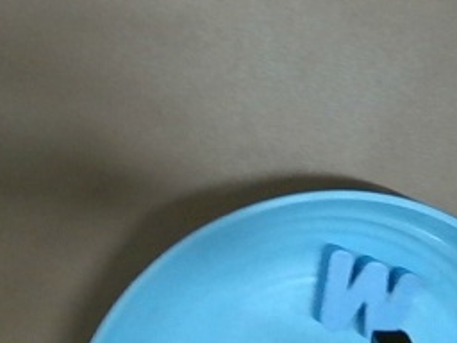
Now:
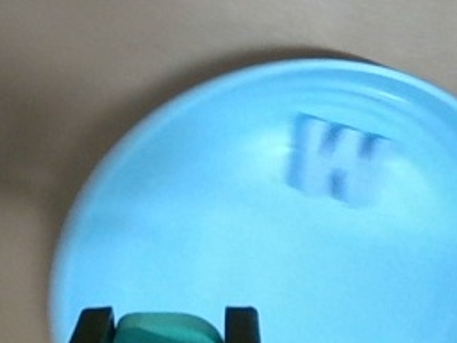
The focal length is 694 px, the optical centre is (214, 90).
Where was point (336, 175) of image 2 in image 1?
[361, 310]
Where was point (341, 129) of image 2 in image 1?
[367, 261]
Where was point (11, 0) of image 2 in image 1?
[44, 115]
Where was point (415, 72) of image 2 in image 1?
[441, 206]
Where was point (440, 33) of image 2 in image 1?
out of view
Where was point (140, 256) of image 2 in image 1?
out of view
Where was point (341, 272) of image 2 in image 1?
out of view
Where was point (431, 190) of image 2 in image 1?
out of view
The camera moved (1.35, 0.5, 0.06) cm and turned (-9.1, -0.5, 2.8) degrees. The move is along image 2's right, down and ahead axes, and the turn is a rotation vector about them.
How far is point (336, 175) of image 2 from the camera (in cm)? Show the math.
Match in image 1: (361, 310)
Lens distortion: small
Without the rotation = (361, 310) rotated by (9.1, 0.5, -2.8) degrees = (370, 187)
Parallax in x = 370 - 336 = 34 px
Pixels from centre = 370 - 214 = 156 px
Depth = (focal length * move right - pixels from centre * move ahead) / parallax = (694 * 1.35 - 156 * 0.06) / 34 = (936.9 - 9.36) / 34 = 927.54 / 34 = 27.3 cm
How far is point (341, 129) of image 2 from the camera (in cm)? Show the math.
Match in image 1: (367, 261)
Lens distortion: small
Without the rotation = (367, 261) rotated by (9.1, 0.5, -2.8) degrees = (375, 140)
Parallax in x = 375 - 341 = 34 px
Pixels from centre = 375 - 214 = 161 px
Depth = (focal length * move right - pixels from centre * move ahead) / parallax = (694 * 1.35 - 161 * 0.06) / 34 = (936.9 - 9.66) / 34 = 927.24 / 34 = 27.3 cm
